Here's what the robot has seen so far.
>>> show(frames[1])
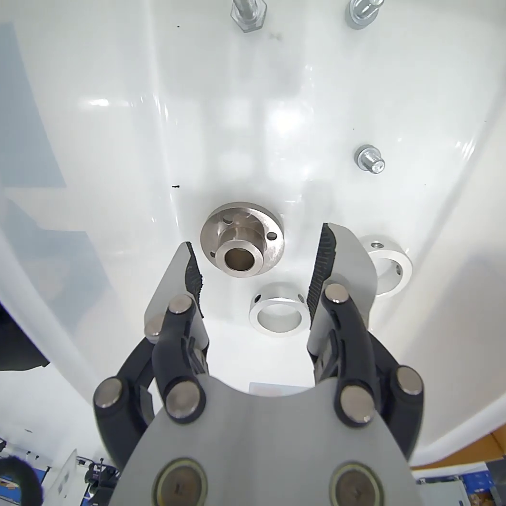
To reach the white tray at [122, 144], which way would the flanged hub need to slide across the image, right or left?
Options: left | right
left

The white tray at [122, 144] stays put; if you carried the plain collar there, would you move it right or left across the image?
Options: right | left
left

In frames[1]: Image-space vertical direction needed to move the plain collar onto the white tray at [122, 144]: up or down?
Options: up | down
up

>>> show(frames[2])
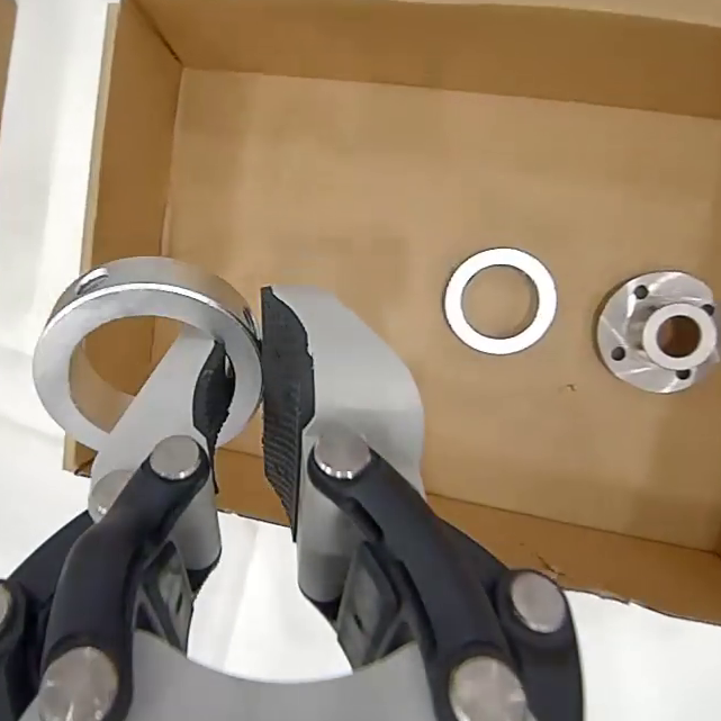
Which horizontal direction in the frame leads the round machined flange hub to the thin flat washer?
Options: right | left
left

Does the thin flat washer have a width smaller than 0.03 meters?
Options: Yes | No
No

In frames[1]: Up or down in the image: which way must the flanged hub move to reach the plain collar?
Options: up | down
down

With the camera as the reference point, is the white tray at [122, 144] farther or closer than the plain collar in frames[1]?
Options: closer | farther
closer

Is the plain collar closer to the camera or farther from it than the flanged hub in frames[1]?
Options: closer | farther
farther

